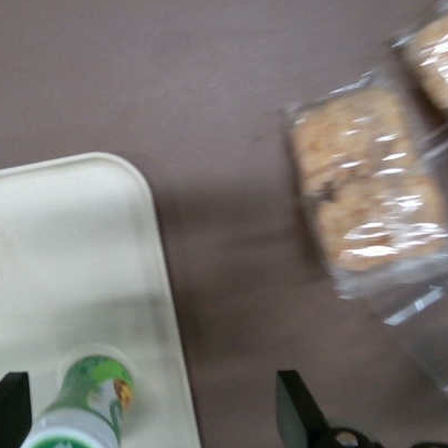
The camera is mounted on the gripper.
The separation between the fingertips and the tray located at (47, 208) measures 16.9cm.
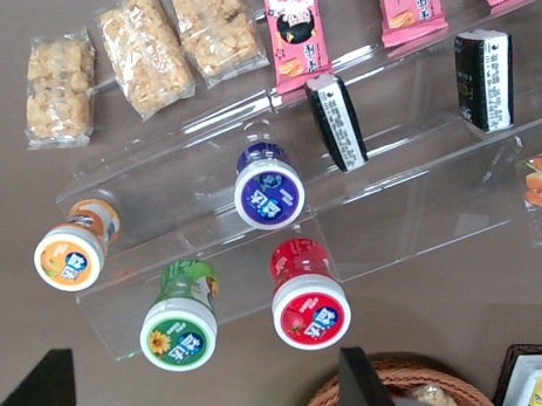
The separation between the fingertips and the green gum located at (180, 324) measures 17.5cm.
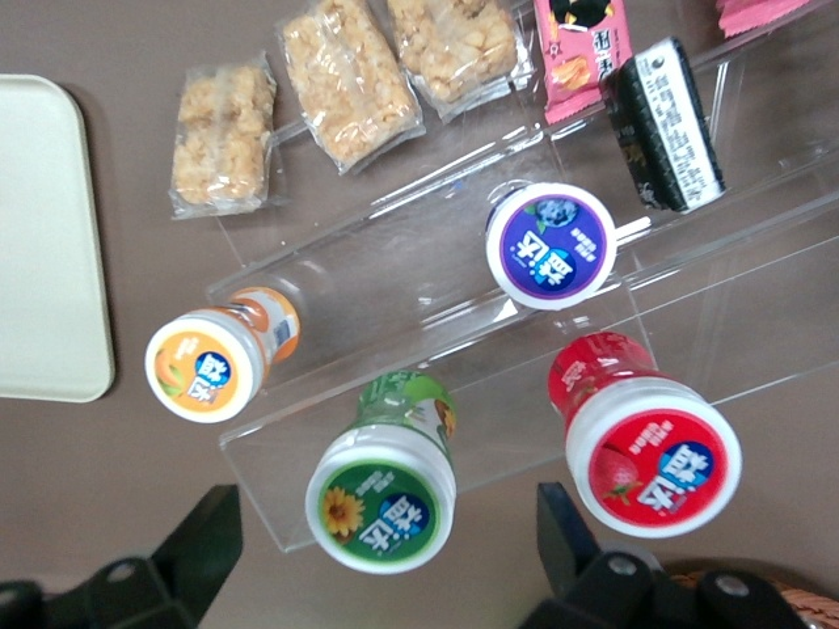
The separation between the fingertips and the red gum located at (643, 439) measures 8.4cm.
